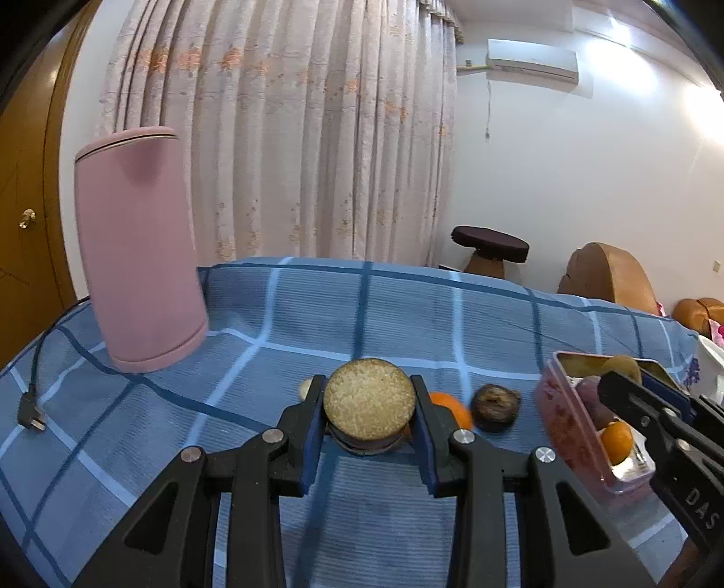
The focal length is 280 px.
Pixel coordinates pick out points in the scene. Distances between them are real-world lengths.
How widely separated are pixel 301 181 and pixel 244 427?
3.742 ft

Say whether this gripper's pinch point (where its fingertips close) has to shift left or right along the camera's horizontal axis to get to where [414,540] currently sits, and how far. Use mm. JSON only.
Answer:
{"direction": "right", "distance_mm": 29}

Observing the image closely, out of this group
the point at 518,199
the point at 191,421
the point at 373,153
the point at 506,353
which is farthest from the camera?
the point at 518,199

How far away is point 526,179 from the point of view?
1.899 meters

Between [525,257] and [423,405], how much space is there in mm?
2091

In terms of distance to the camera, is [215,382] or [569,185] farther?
[569,185]

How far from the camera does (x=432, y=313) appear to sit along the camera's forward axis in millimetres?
294

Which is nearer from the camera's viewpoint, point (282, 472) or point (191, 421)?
point (282, 472)

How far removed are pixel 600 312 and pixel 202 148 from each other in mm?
1091

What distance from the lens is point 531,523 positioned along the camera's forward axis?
47 mm

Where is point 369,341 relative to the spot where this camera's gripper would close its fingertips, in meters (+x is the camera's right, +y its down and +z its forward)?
(0.005, -0.005, 0.149)

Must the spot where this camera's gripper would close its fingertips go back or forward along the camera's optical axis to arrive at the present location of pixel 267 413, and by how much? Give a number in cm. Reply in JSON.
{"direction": "forward", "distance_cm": 6.5}

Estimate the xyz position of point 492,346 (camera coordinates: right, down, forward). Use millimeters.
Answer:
(139, 38, 277)

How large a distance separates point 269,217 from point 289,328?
2.967ft

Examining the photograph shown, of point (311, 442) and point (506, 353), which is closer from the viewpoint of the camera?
point (311, 442)

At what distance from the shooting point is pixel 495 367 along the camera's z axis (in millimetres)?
261

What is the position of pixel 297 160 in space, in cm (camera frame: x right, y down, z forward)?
(-27.2, -61.4, 99.2)

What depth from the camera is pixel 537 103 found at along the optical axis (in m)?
1.505

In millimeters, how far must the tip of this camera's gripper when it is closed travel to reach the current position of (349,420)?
41

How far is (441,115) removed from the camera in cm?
175.6

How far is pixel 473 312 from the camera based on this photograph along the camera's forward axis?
11.51 inches

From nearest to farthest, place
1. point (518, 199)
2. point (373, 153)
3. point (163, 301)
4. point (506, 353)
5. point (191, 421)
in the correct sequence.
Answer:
point (191, 421)
point (163, 301)
point (506, 353)
point (373, 153)
point (518, 199)

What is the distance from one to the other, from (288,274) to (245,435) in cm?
19.0

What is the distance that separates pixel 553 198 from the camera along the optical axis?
1.828m

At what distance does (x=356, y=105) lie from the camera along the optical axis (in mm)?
1095

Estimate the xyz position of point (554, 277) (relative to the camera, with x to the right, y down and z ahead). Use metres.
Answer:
(1.719, -0.314, 2.077)

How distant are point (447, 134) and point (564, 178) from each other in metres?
1.067
